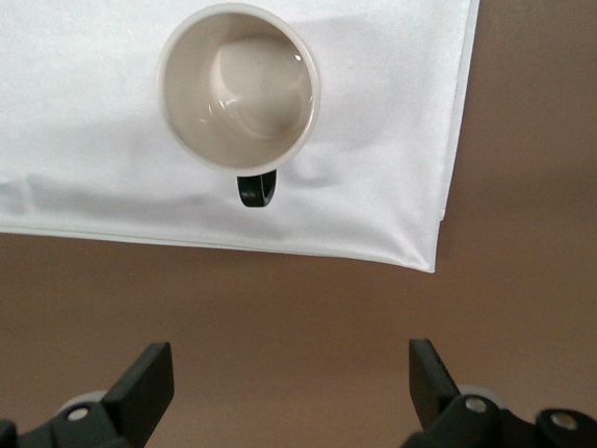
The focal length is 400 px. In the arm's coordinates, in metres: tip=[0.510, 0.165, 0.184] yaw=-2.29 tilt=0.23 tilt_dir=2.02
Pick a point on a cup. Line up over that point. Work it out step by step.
Cup: at (238, 81)
Spot straight below the gripper: (322, 204)
Offset right in the image ≈ -0.064 m
Offset up in the image ≈ 0.096 m
Image right, in the arm's axes = (cos(yaw), sin(yaw)) = (cos(-2.29), sin(-2.29)) = (-0.659, -0.752)
Image up, in the arm's axes = (-sin(yaw), cos(yaw)) = (0.752, -0.659)
Move = offset right × image right + offset up × image up = -0.064 × (-0.659, -0.752) + 0.096 × (0.752, -0.659) = (0.114, -0.015) m
Target = tip + move = (0.510, 0.165) + (0.114, -0.015) = (0.624, 0.150) m
Length of the move = √(0.114² + (-0.015)²) = 0.115 m
Lined up before the move (within 0.02 m)? 0.115 ≥ 0.02, so no
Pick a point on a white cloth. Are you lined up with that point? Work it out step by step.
White cloth: at (83, 161)
Spot straight below the gripper: (322, 204)
Offset right in the image ≈ -0.201 m
Offset up in the image ≈ 0.034 m
Image right, in the arm's axes = (cos(yaw), sin(yaw)) = (cos(-2.29), sin(-2.29)) = (-0.659, -0.752)
Image up, in the arm's axes = (-sin(yaw), cos(yaw)) = (0.752, -0.659)
Move = offset right × image right + offset up × image up = -0.201 × (-0.659, -0.752) + 0.034 × (0.752, -0.659) = (0.158, 0.129) m
Target = tip + move = (0.510, 0.165) + (0.158, 0.129) = (0.668, 0.294) m
Length of the move = √(0.158² + 0.129²) = 0.204 m
Lined up (within 0.02 m)? 0.204 ≥ 0.02, so no
